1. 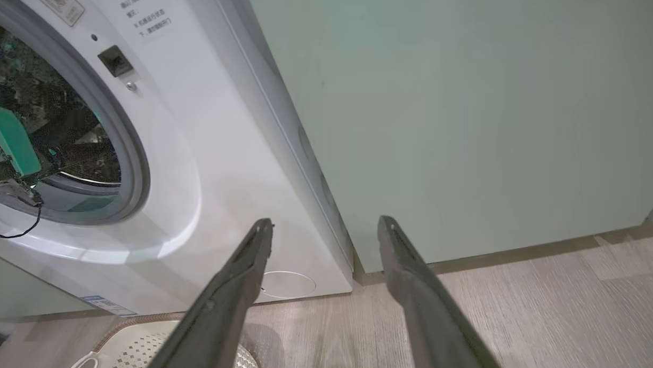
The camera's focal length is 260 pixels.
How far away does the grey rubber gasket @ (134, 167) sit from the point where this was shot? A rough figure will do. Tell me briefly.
12 inches, roughly.

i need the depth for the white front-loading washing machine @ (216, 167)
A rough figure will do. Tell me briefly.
11 inches from the camera.

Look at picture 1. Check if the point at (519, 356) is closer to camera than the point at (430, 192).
no

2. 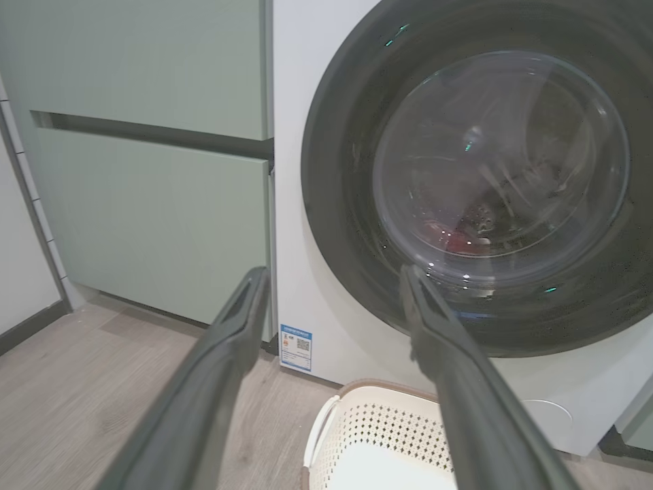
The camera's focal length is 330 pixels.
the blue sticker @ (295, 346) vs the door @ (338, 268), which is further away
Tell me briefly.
I think the blue sticker.

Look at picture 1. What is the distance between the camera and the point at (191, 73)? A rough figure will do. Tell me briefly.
I'd say 8 inches.

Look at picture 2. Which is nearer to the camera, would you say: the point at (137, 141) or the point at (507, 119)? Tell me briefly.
That would be the point at (507, 119).

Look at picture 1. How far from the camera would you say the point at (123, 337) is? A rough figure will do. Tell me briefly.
18 inches from the camera.

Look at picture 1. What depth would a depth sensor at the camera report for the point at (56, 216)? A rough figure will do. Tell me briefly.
Its depth is about 15 inches.

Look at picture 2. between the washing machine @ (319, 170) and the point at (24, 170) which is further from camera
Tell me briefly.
The farther one is the point at (24, 170).

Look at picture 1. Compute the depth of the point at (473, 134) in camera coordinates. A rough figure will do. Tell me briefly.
I'd say 10 inches.

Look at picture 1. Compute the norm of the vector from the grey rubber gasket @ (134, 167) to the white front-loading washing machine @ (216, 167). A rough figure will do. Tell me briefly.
It's about 4 inches.

